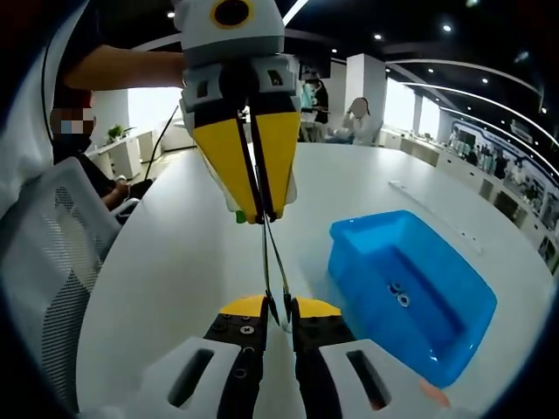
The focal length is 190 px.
Question: Which is nearer in depth, the point at (376, 161) or the point at (384, 113)?
Answer: The point at (376, 161)

Question: Which is nearer in depth, the point at (248, 292) or the point at (397, 157)?
Answer: The point at (248, 292)

Question: Which is nearer in depth, the point at (251, 193) or the point at (125, 215)?
Answer: The point at (251, 193)

Question: What's the camera depth reading for the point at (246, 281)? Round it.
Answer: 7 inches

